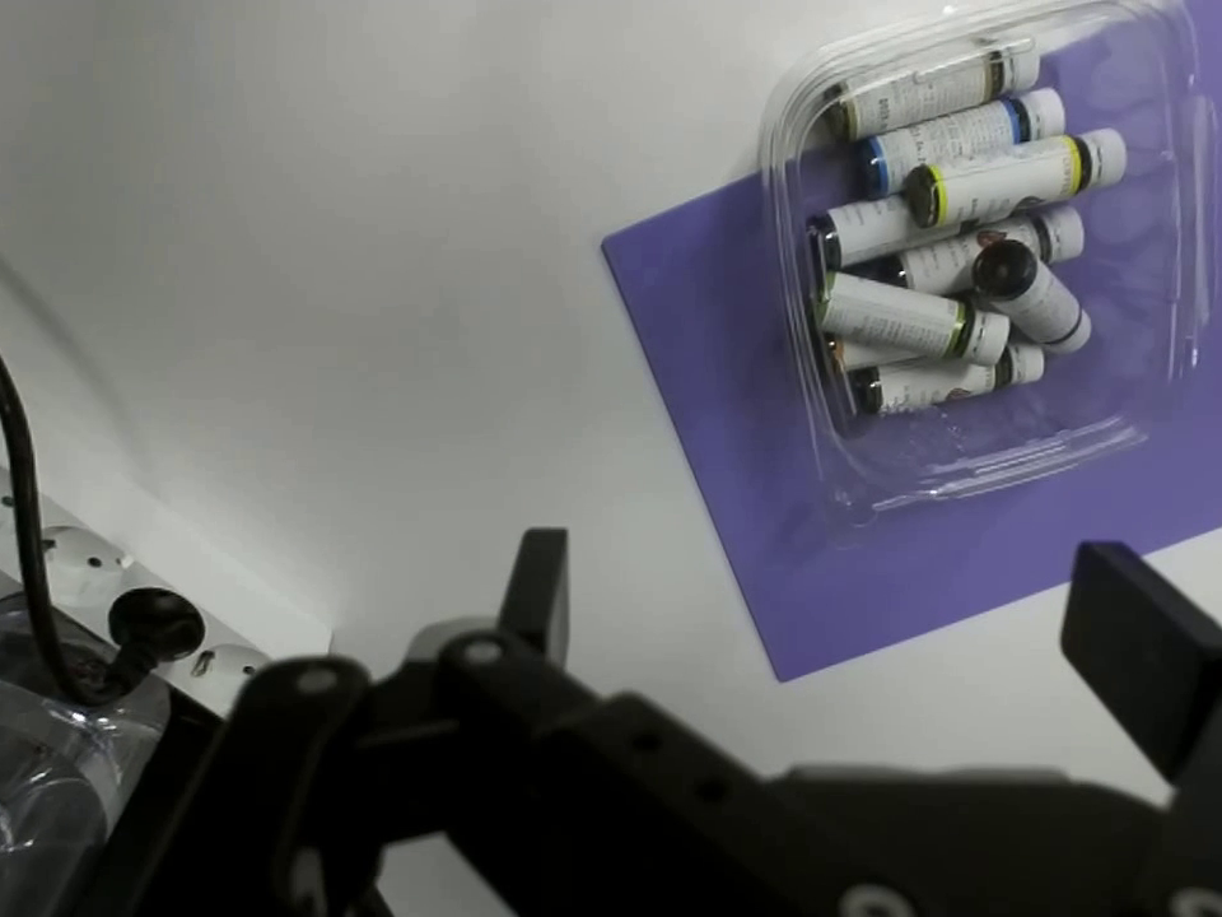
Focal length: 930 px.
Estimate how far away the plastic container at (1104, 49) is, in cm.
40.2
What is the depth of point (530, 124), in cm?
36.7
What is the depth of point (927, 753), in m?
0.538
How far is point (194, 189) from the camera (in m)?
0.366
